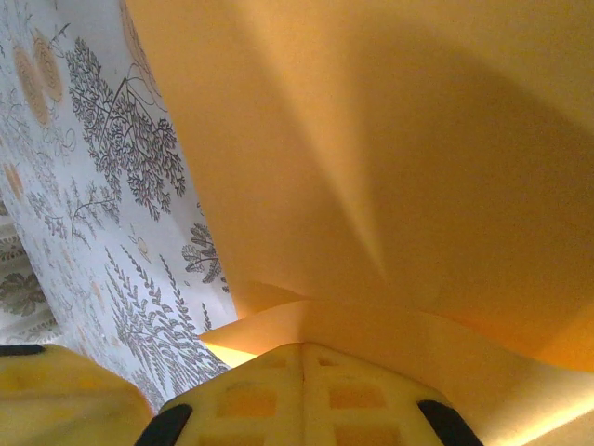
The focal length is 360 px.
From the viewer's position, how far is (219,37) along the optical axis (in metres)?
0.074

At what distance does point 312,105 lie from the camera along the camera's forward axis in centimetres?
6.4

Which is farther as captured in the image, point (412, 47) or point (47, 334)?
point (47, 334)

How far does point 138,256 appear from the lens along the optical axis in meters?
0.161

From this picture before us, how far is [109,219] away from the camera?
0.566 feet

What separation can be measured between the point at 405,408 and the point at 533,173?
42mm

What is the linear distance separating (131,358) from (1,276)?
420 millimetres

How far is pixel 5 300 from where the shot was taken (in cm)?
52.5

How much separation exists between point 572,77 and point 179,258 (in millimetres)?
119

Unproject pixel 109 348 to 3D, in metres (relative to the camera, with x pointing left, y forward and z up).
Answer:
(0.150, 0.289, -0.100)

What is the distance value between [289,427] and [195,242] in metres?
0.072

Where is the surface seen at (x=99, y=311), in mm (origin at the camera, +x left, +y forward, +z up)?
(144, 264, -65)

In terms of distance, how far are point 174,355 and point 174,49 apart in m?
0.139

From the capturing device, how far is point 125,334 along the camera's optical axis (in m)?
0.230

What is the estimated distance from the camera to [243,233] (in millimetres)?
93

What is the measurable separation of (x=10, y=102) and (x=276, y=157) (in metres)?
0.253

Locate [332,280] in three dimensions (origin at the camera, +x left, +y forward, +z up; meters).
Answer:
(-0.007, 0.076, -0.012)

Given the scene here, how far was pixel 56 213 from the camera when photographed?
10.10 inches

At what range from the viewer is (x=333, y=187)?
67mm

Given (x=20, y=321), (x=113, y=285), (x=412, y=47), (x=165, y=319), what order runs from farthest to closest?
(x=20, y=321)
(x=113, y=285)
(x=165, y=319)
(x=412, y=47)

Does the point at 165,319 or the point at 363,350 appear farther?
the point at 165,319

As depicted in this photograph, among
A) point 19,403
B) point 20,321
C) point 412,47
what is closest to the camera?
point 412,47

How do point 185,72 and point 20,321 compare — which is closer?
point 185,72
